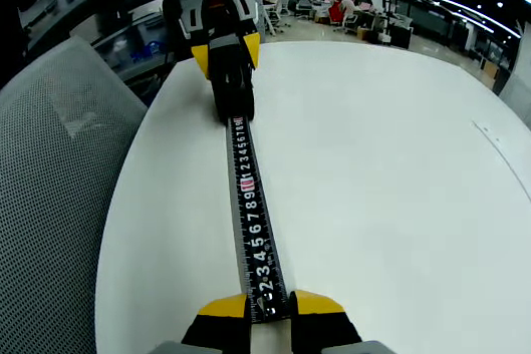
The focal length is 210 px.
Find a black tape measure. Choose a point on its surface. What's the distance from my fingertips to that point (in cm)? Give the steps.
Where the fingertips would meet: at (278, 291), depth: about 12.5 cm
Black tape measure: at (267, 294), depth: about 11.1 cm
Forward = object depth - fingertip depth = 11.1 - 12.5 = -1.4 cm
Right of the fingertips: about -0.7 cm
Down from the fingertips: about -0.5 cm
Distance = sqrt(forward^2 + right^2 + down^2) = sqrt((-1.4)^2 + (-0.7)^2 + (-0.5)^2) = 1.6 cm
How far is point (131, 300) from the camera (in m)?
0.122
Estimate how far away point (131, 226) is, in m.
0.162
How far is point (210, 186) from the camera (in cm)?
18.4
